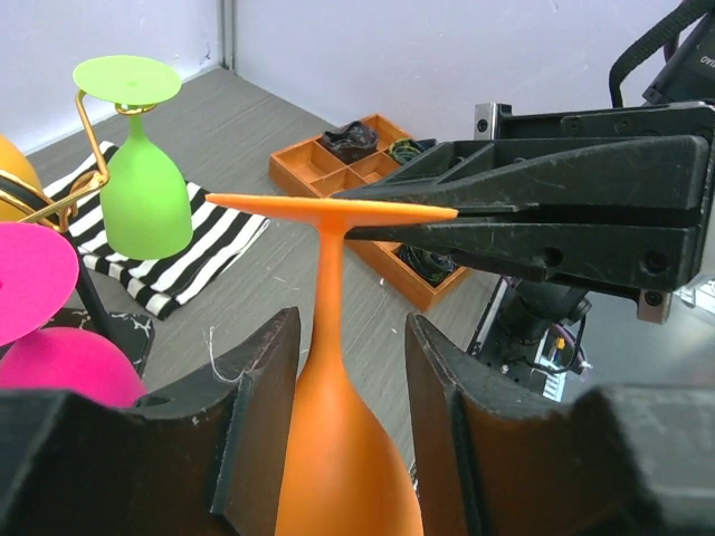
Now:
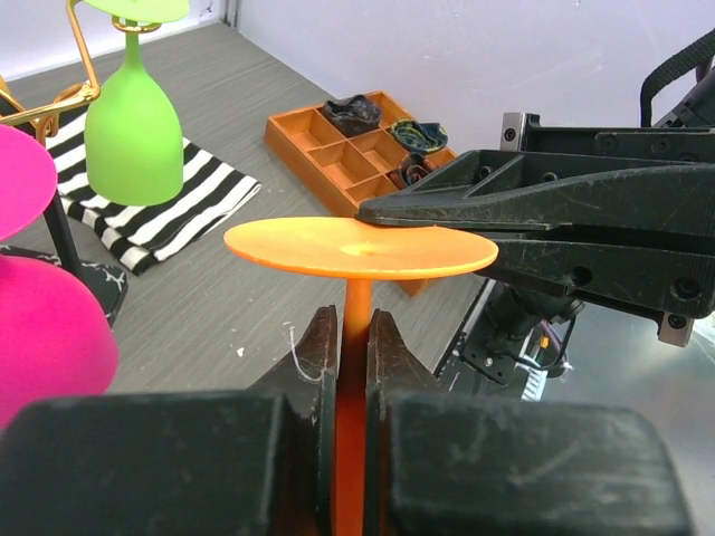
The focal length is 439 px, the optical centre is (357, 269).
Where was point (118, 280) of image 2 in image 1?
[146, 327]
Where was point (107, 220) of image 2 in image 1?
[131, 271]
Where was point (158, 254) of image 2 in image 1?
[179, 298]
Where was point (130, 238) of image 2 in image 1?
[152, 286]
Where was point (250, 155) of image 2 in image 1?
[258, 192]
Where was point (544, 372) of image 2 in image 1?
[562, 374]
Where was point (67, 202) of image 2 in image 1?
[94, 259]
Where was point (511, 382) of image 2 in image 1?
[528, 386]
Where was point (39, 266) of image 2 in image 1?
[71, 334]
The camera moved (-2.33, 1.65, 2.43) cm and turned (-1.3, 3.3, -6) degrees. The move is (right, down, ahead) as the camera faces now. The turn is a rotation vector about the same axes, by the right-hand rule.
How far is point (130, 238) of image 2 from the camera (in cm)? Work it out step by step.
Same point in image 1: (152, 286)
Lens distortion: small
With the camera's turn undone = (152, 286) rotated by (1.3, -3.3, 6) degrees = (120, 253)
Shift in y = 253 - 238 = 15 px
Pixels from centre = 253 - 269 = -16 px
Depth = (focal length * move down - pixels from centre * move ahead) / shift = (439 * 1.65 - (-16) * 2.43) / 15 = (724.35 - (-38.88)) / 15 = 763.23 / 15 = 50.9 cm
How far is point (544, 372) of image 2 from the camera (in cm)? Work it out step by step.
Same point in image 1: (562, 374)
Lens distortion: small
With the camera's turn undone = (562, 374) rotated by (1.3, -3.3, 6) degrees = (520, 380)
Shift in x = 520 - 544 = -24 px
Pixels from centre = 520 - 357 = 163 px
Depth = (focal length * move right - pixels from centre * move ahead) / shift = (439 * (-2.33) - 163 * 2.43) / (-24) = (-1022.87 - 396.09) / (-24) = -1418.96 / (-24) = 59.1 cm
